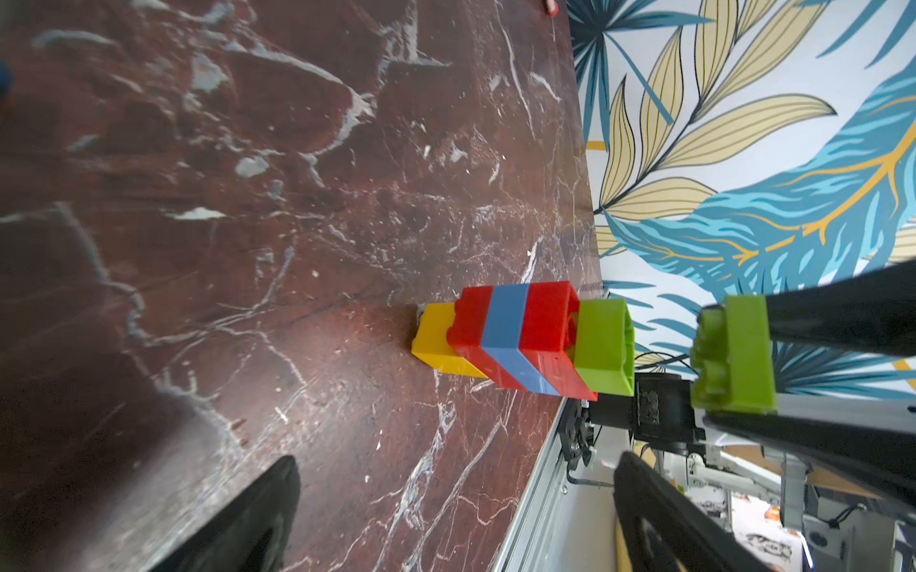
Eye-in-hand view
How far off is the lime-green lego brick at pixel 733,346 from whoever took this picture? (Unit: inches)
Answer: 3.8in, roughly.
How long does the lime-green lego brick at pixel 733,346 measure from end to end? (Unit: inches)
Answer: I make the lime-green lego brick at pixel 733,346 about 1.3in.
